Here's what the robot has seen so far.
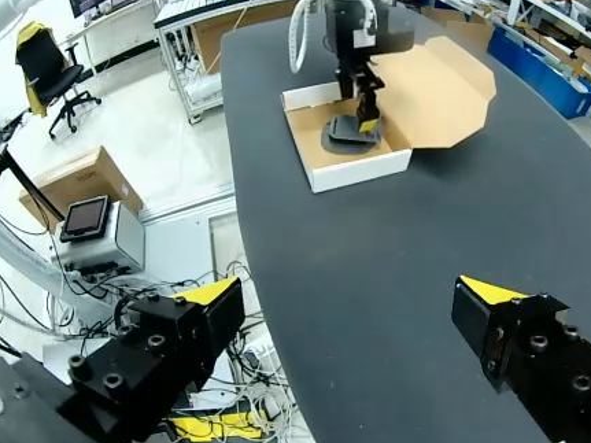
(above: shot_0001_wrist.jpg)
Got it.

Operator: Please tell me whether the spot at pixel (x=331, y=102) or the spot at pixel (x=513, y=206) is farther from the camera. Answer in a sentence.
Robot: The spot at pixel (x=331, y=102) sits farther back.
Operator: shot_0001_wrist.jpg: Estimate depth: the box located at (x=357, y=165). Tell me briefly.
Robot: Depth: 36.1 cm.
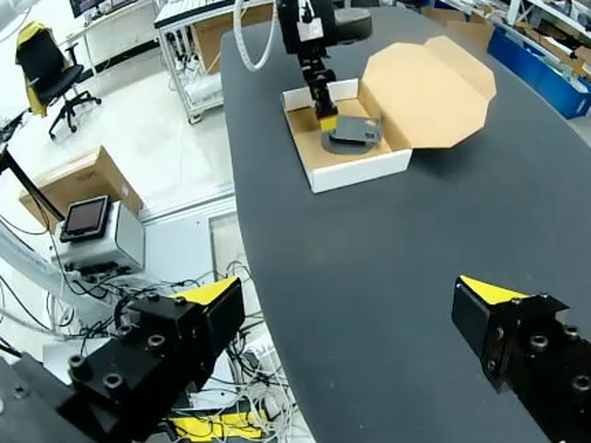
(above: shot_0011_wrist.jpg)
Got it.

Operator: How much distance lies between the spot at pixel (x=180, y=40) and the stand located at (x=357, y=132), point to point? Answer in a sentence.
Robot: It comes to 266.2 cm.
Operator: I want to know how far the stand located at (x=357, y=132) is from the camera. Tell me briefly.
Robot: Roughly 40.2 cm.
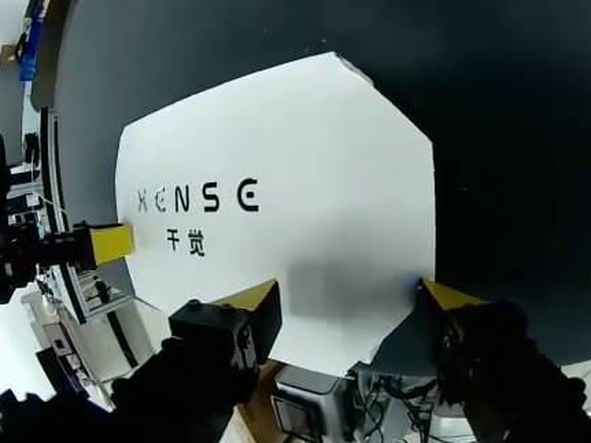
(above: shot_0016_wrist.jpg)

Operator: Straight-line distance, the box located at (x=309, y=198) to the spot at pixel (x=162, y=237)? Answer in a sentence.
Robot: That's roughly 11.9 cm.
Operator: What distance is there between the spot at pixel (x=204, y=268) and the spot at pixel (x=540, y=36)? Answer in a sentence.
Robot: I'd say 22.0 cm.
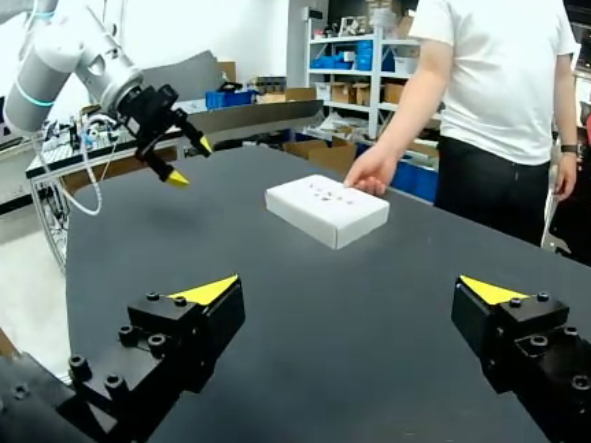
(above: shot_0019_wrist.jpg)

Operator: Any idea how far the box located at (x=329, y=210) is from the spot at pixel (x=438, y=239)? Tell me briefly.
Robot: Around 19.8 cm, point to point.
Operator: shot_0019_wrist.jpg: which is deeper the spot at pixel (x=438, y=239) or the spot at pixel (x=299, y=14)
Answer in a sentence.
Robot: The spot at pixel (x=299, y=14) is the farther one.
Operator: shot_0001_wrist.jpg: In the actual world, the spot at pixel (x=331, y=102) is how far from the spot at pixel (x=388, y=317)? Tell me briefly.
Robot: Just about 38.4 cm.
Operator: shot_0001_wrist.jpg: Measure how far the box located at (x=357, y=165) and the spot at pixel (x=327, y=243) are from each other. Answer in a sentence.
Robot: That's roughly 10.8 cm.
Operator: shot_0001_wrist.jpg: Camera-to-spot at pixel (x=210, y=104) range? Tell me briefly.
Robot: Roughly 165.1 cm from the viewpoint.
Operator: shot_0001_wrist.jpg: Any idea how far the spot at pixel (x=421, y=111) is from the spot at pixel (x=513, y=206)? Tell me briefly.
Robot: Roughly 19.8 cm in a straight line.
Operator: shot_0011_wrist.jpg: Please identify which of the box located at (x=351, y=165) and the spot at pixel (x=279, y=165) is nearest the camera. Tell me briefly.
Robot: The box located at (x=351, y=165), it seems.
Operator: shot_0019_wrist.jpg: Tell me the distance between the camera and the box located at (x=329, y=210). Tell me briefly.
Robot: About 49.2 cm from the camera.
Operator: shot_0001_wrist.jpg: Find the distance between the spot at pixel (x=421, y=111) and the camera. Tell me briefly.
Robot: Estimated at 36.7 cm.
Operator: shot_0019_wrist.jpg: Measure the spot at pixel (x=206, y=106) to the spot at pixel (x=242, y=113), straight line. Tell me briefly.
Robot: 64.0 cm
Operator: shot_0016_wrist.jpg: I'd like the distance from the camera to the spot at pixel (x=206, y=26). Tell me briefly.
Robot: Close to 18.7 cm.
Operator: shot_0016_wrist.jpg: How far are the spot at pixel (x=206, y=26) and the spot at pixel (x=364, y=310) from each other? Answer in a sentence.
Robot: That's roughly 22.9 cm.
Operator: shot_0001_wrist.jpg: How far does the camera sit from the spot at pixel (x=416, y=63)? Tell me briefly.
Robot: Depth: 40.3 cm.
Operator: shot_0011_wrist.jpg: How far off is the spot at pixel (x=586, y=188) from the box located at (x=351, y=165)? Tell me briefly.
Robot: Close to 43.7 cm.
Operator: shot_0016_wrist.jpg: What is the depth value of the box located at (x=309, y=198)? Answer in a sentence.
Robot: It's roughly 12.1 cm from the lens.
